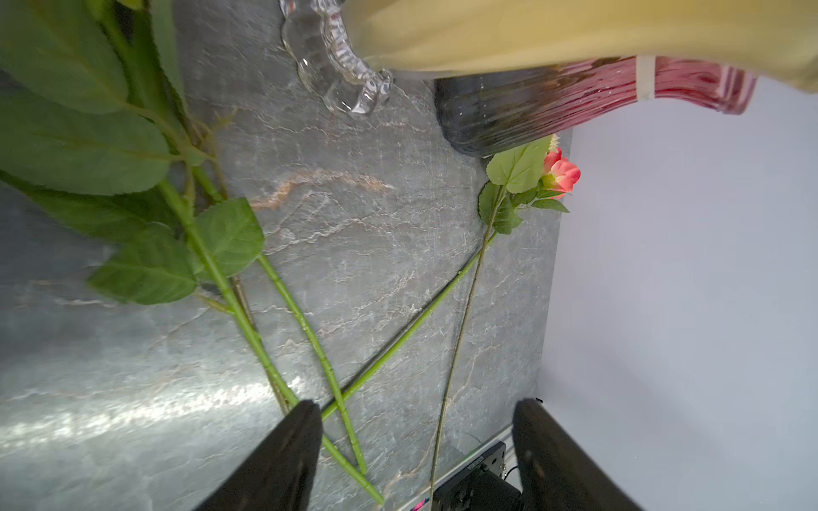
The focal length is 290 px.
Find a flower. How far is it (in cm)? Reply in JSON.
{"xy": [560, 173], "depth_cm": 43.9}
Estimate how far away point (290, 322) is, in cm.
19.8
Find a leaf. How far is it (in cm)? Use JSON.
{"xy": [146, 275], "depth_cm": 11.8}
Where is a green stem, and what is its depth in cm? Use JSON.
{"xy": [174, 199], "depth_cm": 13.2}
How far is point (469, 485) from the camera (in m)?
0.397
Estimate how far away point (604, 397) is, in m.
0.561
